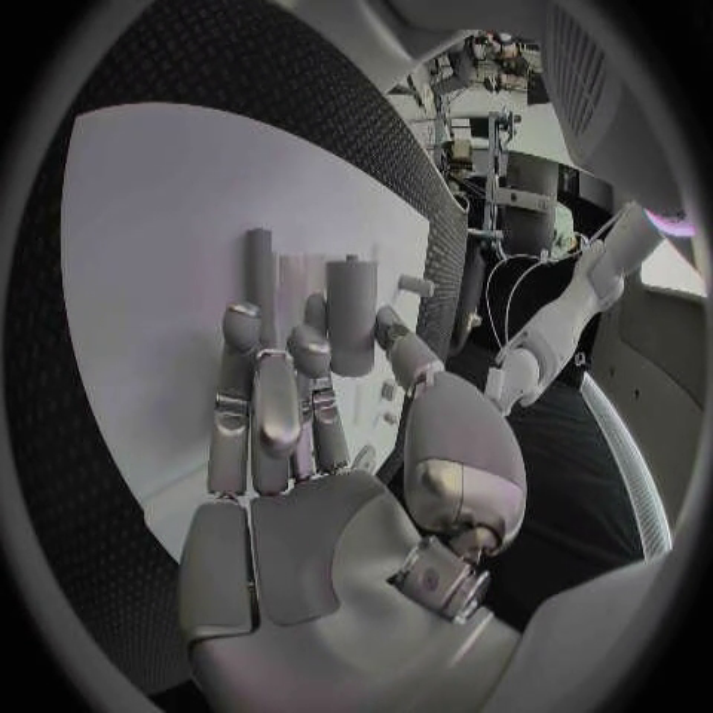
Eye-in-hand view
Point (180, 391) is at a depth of 8.7 centimetres.
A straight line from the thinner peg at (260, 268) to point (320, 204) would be 6.5 centimetres long.
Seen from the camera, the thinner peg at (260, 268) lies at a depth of 9.9 centimetres.
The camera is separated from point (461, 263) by 56.2 centimetres.
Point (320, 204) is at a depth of 12.9 centimetres.
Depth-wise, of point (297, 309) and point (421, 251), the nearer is point (297, 309).
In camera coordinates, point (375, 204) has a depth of 17.4 centimetres.
